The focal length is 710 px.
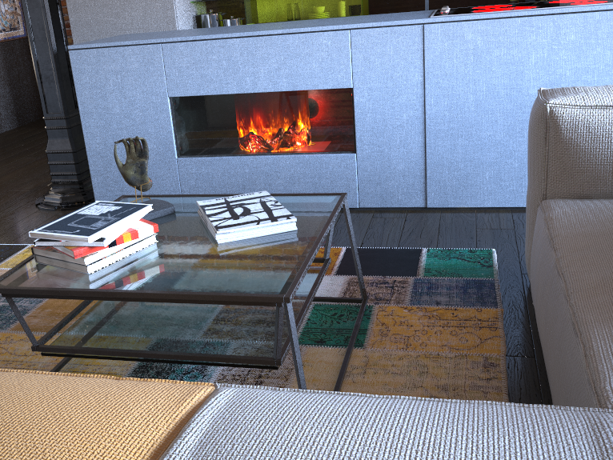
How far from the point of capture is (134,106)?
339cm

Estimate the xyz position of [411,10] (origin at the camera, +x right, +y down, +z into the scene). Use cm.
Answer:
(85, -179, 584)

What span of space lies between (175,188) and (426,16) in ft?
4.67

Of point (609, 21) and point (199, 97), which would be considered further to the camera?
point (199, 97)

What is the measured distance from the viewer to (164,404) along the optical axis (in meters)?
1.19

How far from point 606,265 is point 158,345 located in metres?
1.08

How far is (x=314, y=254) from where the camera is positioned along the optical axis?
1.73 meters

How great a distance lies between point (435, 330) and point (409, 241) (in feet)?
2.61

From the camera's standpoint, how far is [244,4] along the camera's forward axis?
226 inches

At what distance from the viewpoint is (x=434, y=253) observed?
2745 millimetres

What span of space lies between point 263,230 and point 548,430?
990 mm

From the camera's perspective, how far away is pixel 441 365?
1971 mm

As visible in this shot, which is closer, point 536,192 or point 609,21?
point 536,192

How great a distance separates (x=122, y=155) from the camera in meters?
3.49

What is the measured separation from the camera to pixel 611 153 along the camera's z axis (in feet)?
6.63

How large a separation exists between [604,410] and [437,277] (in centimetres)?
139

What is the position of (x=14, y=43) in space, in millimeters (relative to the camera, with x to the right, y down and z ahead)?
(-2651, -1691, 6307)

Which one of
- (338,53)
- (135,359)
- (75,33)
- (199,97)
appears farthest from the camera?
(75,33)

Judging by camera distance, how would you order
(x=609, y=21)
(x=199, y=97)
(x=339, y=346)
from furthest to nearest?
1. (x=199, y=97)
2. (x=609, y=21)
3. (x=339, y=346)

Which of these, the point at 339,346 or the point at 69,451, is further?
the point at 339,346

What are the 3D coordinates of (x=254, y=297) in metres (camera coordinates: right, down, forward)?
(-0.11, 0.14, 1.52)

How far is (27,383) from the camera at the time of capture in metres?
1.29

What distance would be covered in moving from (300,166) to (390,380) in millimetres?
1586
